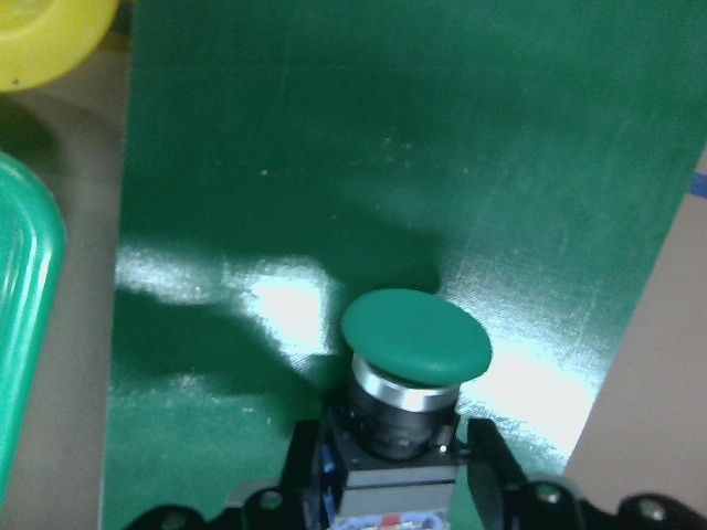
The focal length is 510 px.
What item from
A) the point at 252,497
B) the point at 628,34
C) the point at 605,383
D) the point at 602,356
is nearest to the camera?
the point at 252,497

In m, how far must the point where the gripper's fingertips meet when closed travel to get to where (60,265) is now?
0.123

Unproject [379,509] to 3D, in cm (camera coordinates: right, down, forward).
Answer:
(0.5, 5.1, 10.7)

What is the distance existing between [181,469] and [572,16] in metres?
0.164

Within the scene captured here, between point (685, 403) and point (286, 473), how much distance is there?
0.258 m

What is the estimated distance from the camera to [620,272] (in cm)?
15.4

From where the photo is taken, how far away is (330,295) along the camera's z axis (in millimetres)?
142

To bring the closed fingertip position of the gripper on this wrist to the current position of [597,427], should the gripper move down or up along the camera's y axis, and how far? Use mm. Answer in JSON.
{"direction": "down", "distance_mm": 30}

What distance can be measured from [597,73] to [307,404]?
121 millimetres

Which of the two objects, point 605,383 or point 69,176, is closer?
point 69,176

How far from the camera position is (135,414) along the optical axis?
0.144 meters

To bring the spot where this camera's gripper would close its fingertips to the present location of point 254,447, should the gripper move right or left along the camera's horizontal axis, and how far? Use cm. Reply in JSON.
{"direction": "left", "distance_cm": 4.2}

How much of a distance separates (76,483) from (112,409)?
0.385 ft

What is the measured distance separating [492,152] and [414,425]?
7.3cm

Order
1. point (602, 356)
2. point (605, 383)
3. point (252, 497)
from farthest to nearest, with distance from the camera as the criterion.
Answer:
point (605, 383), point (602, 356), point (252, 497)

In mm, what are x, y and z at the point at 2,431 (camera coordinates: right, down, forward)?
(-127, 60, 183)

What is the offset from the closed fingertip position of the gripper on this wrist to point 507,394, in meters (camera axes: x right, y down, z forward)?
(0.037, -0.016, 0.004)

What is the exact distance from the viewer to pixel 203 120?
0.393ft

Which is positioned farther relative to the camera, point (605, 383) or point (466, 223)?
point (605, 383)

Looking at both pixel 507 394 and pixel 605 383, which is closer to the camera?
pixel 507 394

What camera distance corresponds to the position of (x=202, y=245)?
0.428 ft

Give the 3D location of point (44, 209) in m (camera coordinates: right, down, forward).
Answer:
(-0.096, -0.017, 0.159)

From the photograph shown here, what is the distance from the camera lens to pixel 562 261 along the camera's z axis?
0.150m

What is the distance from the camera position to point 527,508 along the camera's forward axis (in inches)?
4.17

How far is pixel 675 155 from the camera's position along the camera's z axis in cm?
14.4

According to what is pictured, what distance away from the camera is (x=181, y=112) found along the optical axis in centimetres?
11.8

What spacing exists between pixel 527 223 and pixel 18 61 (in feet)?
0.482
